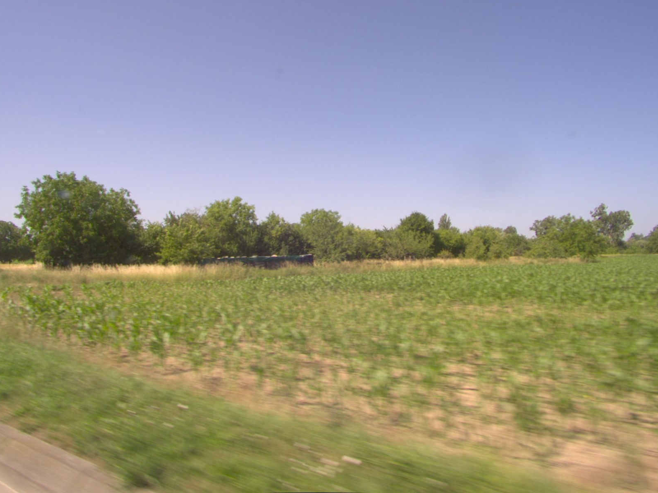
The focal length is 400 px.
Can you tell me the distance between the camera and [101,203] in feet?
143

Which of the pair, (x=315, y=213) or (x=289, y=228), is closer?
(x=289, y=228)

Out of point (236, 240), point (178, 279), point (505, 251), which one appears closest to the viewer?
point (178, 279)

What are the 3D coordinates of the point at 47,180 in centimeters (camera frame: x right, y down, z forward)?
(-3027, -678, 4247)

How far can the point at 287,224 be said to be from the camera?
5830 centimetres

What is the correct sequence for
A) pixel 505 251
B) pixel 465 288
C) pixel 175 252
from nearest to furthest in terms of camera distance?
pixel 465 288
pixel 175 252
pixel 505 251

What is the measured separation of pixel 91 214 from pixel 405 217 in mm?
51938

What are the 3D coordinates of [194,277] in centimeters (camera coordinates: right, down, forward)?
(-959, 215, 2841)

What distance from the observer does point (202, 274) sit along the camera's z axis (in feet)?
94.9

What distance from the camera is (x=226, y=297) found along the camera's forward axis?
624 inches

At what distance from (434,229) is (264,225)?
34.8 metres

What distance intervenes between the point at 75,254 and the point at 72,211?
440 centimetres

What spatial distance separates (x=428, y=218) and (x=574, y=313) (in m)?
64.0

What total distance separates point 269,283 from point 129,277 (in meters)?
10.0

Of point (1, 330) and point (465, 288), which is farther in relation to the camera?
point (465, 288)

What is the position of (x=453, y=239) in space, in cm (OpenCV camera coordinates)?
(2435, -125, 8038)

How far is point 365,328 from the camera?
9.65 m

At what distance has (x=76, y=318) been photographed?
957 centimetres

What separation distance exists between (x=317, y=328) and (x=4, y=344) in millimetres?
5838

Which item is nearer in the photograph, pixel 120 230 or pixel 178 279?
pixel 178 279

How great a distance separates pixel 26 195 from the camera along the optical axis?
43166 mm

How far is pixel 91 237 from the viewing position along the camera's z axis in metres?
42.3

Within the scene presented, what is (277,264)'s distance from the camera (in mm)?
36731
